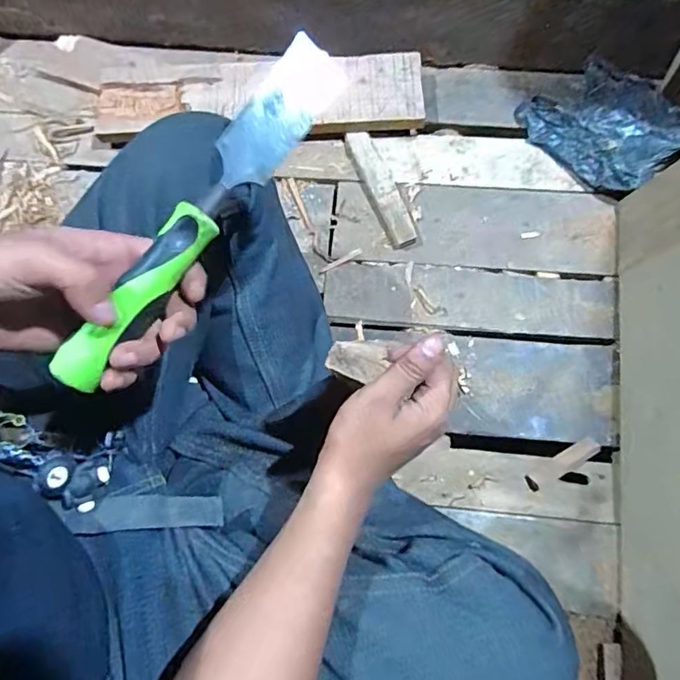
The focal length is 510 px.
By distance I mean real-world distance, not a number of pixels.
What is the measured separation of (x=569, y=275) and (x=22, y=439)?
64.7cm

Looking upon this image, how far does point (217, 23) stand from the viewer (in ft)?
2.556

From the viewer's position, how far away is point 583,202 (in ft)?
2.373

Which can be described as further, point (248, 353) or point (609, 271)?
point (609, 271)

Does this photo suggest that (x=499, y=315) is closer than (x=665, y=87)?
Yes

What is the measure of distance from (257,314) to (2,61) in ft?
2.323

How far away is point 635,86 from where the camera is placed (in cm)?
75.1

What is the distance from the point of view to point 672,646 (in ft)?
1.708

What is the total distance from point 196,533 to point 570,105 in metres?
0.753

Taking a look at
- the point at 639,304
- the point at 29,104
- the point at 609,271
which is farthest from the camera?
the point at 29,104

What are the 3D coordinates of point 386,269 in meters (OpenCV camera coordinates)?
(0.065, -0.098, 0.708)

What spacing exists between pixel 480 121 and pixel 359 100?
188mm

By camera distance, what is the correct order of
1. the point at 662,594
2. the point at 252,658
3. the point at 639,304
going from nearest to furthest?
the point at 252,658 → the point at 662,594 → the point at 639,304

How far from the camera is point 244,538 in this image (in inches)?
16.12

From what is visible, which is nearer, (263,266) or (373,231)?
(263,266)

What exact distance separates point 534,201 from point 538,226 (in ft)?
0.138

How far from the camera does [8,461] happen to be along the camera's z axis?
0.375 metres

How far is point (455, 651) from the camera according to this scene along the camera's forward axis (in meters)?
0.331

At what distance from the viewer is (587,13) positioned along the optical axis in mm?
707

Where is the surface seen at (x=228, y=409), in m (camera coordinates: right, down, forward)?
(-0.114, 0.071, 0.529)

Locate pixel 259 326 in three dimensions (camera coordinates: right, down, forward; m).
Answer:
(-0.079, -0.013, 0.505)

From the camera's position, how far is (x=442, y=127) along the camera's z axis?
0.770 meters

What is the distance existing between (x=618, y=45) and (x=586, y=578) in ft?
2.379
